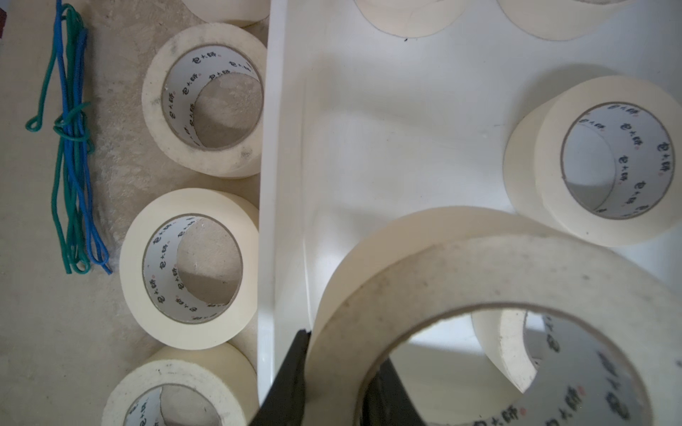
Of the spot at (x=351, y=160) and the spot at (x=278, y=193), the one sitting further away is the spot at (x=351, y=160).
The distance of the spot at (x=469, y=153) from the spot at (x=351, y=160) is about 10cm.
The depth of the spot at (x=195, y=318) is 19cm.
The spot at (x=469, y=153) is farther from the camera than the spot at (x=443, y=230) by 15cm.
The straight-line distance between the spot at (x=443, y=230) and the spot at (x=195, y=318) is 20cm.
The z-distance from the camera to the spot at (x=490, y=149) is 21cm.
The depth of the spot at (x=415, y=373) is 21cm.
